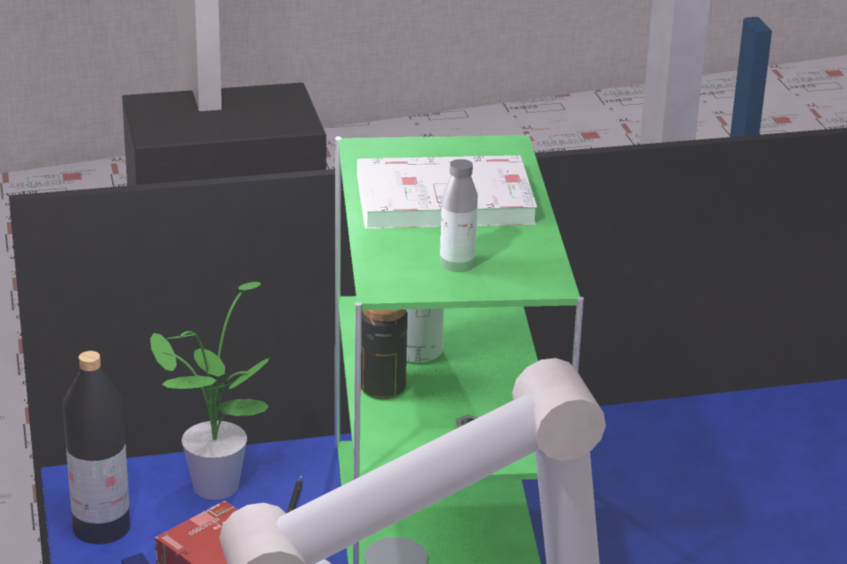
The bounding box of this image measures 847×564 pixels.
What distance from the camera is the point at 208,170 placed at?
4.021 m

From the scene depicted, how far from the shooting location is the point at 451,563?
2921mm

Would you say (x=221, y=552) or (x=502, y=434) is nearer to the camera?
(x=502, y=434)

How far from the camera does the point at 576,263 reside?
353.3cm

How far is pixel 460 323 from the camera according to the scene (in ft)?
9.821

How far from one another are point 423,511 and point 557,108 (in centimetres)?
337.8

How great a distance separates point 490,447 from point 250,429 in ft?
4.090

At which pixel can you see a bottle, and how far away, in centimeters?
[96, 455], 287.5 centimeters

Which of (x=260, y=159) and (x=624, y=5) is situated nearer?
(x=260, y=159)

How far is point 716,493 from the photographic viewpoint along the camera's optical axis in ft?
10.209

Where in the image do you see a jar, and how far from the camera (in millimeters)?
(384, 352), 2759 millimeters

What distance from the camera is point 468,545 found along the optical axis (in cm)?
296.1

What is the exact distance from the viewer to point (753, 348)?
3723 millimetres

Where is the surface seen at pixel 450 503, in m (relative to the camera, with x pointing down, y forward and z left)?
(0.350, 3.052, -0.042)

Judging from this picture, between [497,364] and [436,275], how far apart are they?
1.207 ft

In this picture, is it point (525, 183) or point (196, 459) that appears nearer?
point (525, 183)

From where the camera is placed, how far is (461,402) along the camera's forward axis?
2803mm

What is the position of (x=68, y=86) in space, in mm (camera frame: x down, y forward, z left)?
(-575, 5705, 1046)

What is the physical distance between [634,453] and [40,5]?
296.4 cm
